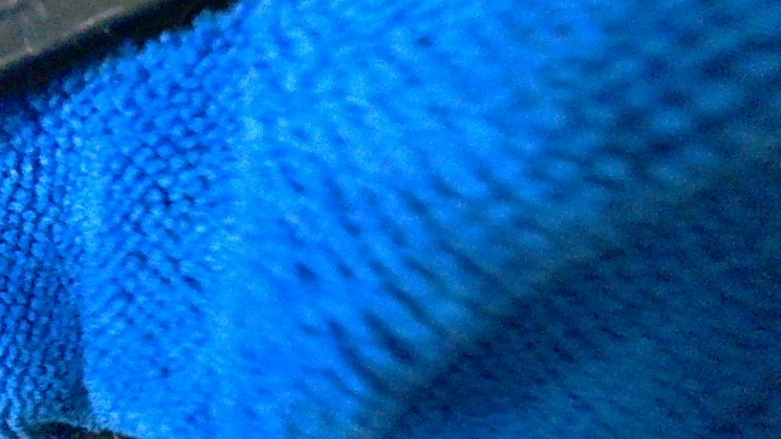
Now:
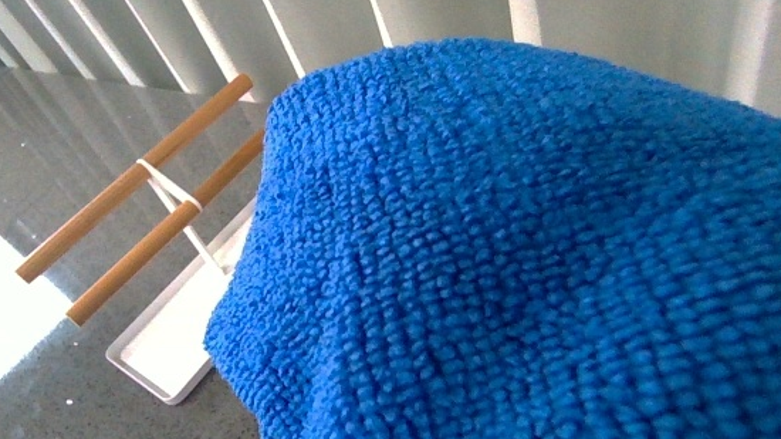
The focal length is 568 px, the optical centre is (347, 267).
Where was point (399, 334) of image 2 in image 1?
moved
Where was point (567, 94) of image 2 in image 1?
moved
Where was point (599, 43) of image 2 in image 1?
out of view
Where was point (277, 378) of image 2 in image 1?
moved
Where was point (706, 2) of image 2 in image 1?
out of view
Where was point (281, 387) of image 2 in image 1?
moved
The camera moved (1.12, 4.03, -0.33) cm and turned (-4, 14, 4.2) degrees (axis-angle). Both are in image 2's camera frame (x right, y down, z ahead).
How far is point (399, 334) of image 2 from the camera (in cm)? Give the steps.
Match in image 1: it moved, so can't triangulate
Depth ≈ 6.4 cm
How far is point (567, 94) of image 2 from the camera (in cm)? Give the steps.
Match in image 1: it moved, so can't triangulate
Depth ≈ 7.3 cm
